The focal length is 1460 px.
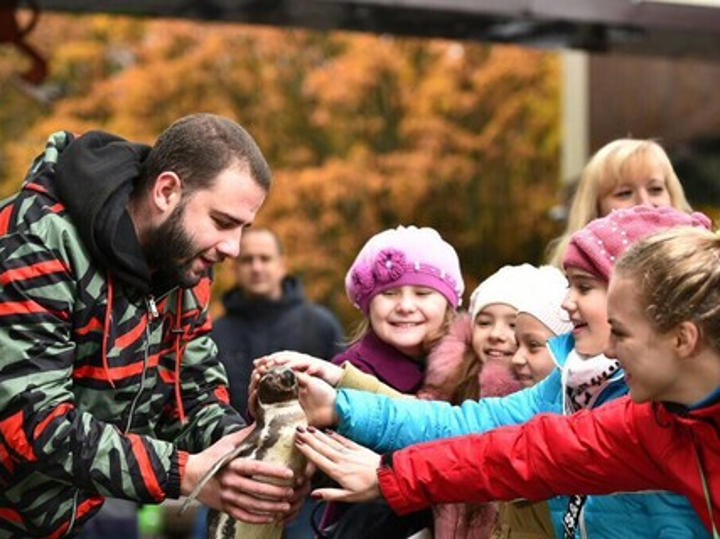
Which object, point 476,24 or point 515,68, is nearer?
point 476,24

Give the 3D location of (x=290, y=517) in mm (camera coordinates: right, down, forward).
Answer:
(-193, 693, 4058)

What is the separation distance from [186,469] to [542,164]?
48.9 ft

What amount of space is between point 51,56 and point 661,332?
1487 centimetres

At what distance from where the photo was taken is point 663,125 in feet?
49.1

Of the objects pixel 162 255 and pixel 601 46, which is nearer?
pixel 162 255

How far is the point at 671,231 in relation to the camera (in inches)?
134

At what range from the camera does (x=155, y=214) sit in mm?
3803

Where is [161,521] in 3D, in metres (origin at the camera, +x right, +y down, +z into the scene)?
(-1.78, 2.26, 13.04)

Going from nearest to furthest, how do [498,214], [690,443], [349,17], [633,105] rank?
[690,443] < [349,17] < [633,105] < [498,214]

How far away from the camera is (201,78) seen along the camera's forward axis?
1710cm

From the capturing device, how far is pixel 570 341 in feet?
13.6

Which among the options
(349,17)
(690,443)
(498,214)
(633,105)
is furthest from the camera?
(498,214)

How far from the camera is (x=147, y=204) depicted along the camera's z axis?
383cm

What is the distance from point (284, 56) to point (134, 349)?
47.0ft

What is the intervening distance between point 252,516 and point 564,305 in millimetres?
1048

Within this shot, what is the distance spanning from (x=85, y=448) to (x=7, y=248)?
522mm

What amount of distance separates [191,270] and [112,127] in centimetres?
1313

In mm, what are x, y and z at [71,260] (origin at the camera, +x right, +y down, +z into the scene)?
(-712, -23, 3596)

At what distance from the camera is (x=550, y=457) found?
369 cm

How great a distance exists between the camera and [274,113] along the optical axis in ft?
57.9

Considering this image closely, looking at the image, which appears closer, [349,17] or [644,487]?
[644,487]

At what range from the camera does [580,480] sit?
3.69 m
